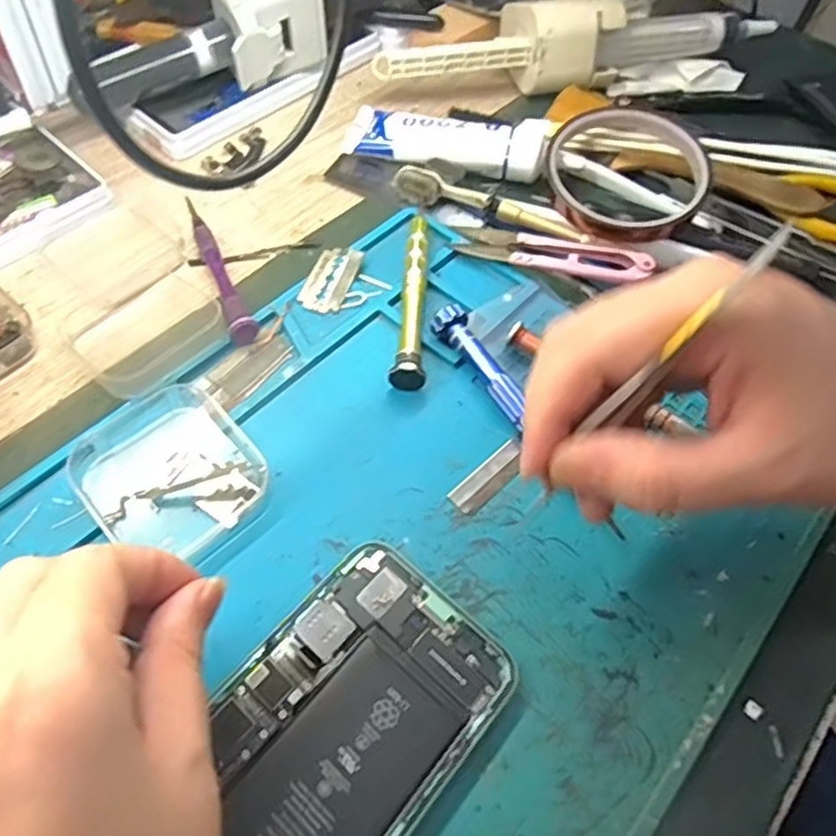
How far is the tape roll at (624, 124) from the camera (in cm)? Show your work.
Opposite edges: (545, 175), (711, 175)
Actual span across the view ≈ 9.0 cm
Apparent span = 711 - 545 = 166 px
Focal length ≈ 690 px
Distance = focal length · actual span / apparent span = 690 · 9.0 / 166 = 37.4 cm
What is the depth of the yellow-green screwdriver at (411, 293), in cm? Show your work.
Opposite edges: (413, 217), (407, 392)
Actual span across the view ≈ 8.5 cm
Apparent span = √((413 - 407)² + (392 - 217)²) = 175 px
Distance = focal length · actual span / apparent span = 690 · 8.5 / 175 = 33.5 cm
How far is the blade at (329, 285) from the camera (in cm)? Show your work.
Opposite edges: (349, 248), (317, 313)
Actual span across the view ≈ 3.6 cm
Apparent span = √((349 - 317)² + (313 - 248)²) = 72 px
Distance = focal length · actual span / apparent span = 690 · 3.6 / 72 = 34.5 cm
